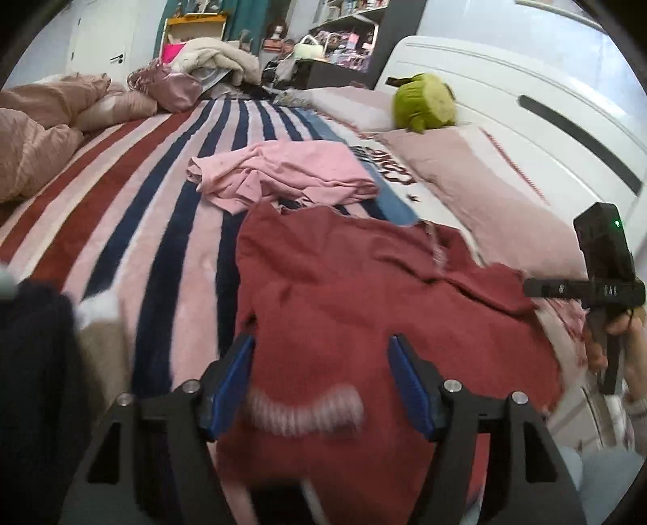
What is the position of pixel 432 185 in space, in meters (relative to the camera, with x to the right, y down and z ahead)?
(0.250, -0.197, 0.491)

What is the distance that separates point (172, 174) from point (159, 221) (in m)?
0.138

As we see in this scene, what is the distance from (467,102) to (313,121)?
2.112 ft

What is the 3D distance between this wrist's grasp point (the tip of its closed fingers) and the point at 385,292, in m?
0.094

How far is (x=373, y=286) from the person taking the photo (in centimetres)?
20.6

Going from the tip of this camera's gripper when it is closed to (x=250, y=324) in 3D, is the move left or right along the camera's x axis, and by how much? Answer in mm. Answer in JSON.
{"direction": "left", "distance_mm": 49}

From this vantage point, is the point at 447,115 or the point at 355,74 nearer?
the point at 447,115

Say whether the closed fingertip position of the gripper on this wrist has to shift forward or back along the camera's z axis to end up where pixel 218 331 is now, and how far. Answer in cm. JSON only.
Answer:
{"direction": "forward", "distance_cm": 3.8}

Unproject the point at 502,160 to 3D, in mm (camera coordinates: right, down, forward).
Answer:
(596, -371, 588)

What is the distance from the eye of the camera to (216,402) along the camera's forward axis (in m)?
0.067

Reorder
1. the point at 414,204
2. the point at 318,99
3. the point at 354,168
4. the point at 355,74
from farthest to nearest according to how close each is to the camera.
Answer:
the point at 355,74
the point at 318,99
the point at 414,204
the point at 354,168

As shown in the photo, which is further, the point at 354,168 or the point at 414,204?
the point at 414,204

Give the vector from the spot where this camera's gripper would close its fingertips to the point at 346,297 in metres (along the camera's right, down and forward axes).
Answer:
(0.020, -0.016, 0.057)

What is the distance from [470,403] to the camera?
0.062m

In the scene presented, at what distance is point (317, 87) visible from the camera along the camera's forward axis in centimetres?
110.7

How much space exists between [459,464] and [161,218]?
0.319 meters

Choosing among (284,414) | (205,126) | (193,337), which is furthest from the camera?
(205,126)

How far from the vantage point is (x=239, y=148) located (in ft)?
1.473

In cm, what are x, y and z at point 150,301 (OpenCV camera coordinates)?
(-14.0, 2.3, 16.7)

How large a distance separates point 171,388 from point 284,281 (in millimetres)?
118

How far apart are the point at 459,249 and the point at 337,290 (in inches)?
7.90

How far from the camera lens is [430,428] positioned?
60 mm

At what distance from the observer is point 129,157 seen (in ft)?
1.122

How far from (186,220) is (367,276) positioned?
0.679ft

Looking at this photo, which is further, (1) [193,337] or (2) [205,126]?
(2) [205,126]

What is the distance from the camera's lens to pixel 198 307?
177 millimetres

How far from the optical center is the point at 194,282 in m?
0.194
